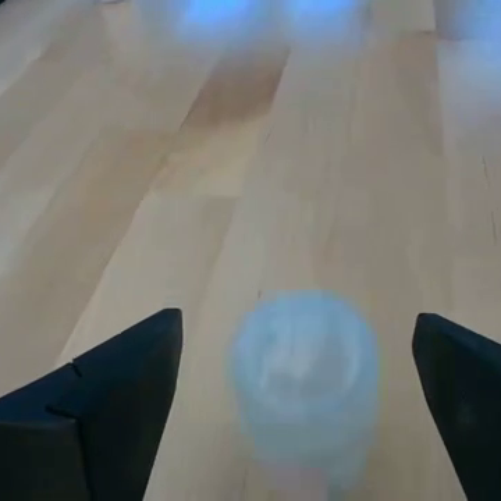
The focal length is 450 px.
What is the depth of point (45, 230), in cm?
21.4
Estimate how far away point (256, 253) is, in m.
0.19
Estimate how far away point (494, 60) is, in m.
0.27
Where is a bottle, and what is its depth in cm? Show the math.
Pixel: (305, 354)
Edges: (237, 395), (376, 395)
Size in pixels = 376 − 237 = 139 px
Actual size ≈ 4.6 cm
Distance from the camera = focal length × actual size ÷ size in pixels = 450 × 4.6 ÷ 139 = 14.9 cm
